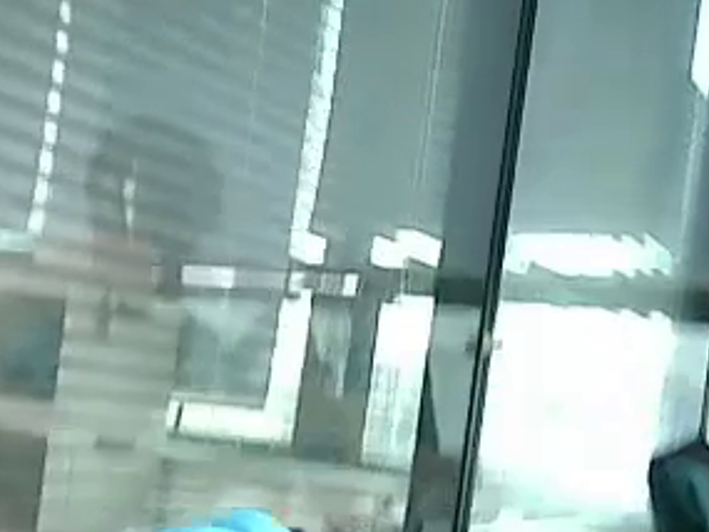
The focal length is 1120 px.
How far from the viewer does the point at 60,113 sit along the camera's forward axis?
894mm

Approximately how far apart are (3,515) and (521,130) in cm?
86.8

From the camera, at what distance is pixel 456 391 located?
139.8cm

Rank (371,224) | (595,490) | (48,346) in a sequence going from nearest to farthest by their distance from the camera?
(48,346), (371,224), (595,490)

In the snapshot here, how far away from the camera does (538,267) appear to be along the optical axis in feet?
5.077

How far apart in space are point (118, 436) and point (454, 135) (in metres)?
0.599

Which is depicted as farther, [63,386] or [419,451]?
[419,451]

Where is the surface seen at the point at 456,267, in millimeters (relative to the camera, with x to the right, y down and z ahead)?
(126, 2, 1384)

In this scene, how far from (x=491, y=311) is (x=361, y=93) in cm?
38.1

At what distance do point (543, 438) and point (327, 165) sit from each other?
24.74 inches

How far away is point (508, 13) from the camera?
1.447 m

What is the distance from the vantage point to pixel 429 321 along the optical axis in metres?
1.344

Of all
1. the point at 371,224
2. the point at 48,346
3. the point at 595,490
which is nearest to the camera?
the point at 48,346

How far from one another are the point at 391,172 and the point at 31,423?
535 millimetres

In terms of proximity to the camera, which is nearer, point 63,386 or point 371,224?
point 63,386

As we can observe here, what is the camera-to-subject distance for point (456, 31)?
135.0 centimetres

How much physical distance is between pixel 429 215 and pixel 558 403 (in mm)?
446

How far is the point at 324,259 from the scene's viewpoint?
1.171 m

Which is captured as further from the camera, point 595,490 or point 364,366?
point 595,490

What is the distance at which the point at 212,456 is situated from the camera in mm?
1049

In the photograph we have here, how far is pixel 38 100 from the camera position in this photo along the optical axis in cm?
87.8

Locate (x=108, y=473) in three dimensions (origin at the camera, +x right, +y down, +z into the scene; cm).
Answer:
(-20.9, 17.6, 94.0)

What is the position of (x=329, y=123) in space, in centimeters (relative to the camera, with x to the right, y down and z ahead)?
(-2.5, -14.5, 116.6)
